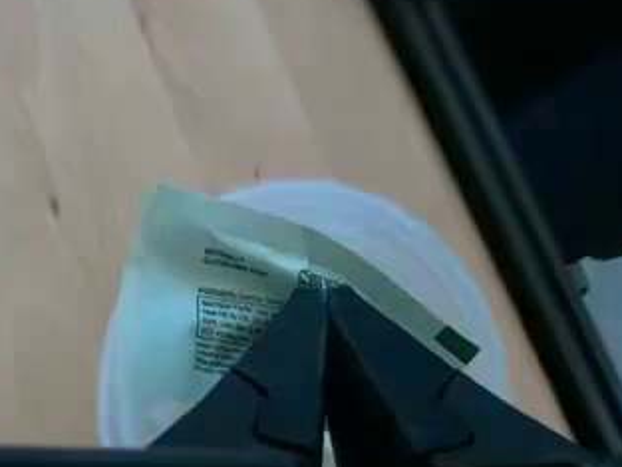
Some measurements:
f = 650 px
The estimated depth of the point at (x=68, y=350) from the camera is 194 mm.
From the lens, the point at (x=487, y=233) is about 262 mm away.
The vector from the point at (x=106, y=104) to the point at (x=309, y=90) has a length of 77 mm.
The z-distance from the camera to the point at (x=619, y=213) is 657 mm.
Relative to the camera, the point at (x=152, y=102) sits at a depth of 223 mm.
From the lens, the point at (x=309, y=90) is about 248 mm away.
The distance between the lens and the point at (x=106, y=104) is 217 mm.
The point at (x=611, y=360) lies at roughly 263 mm from the camera.
